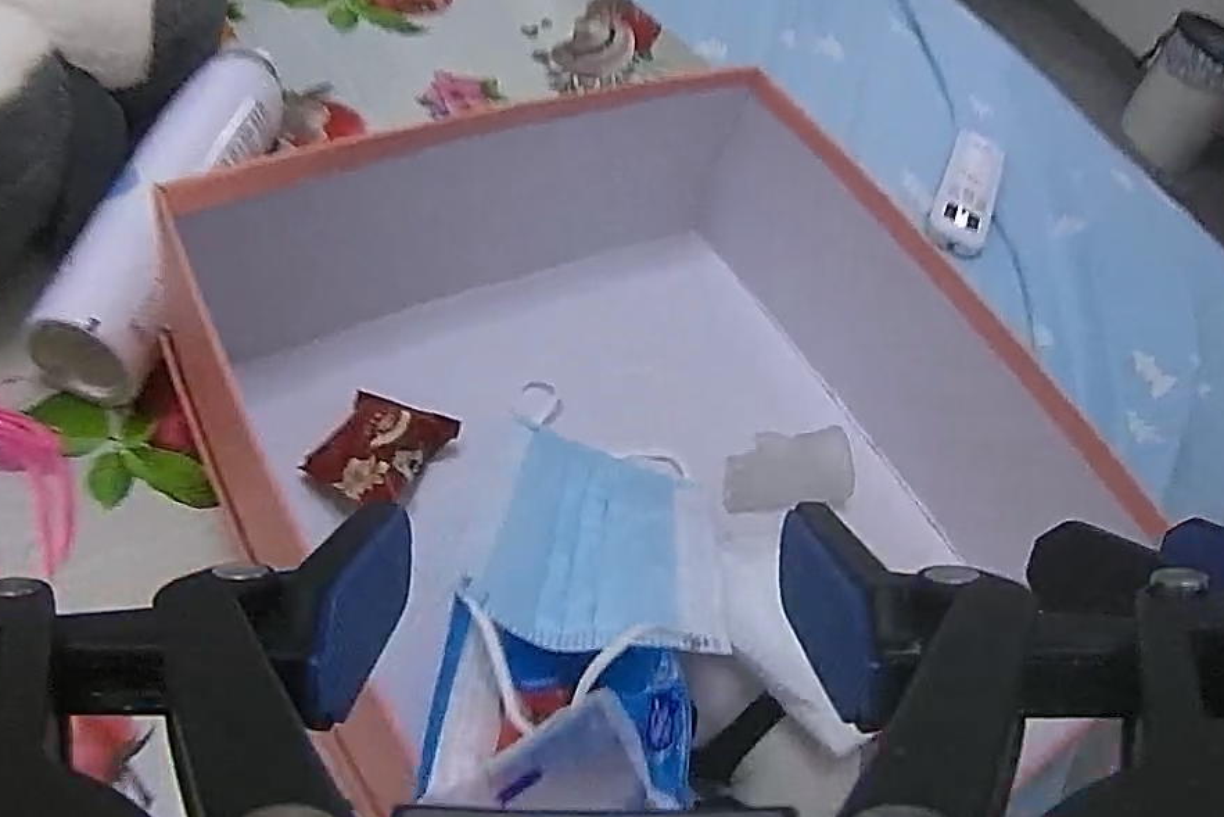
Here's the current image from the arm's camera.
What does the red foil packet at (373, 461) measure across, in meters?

0.038 m

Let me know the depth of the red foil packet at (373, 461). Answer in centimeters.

41.4 cm

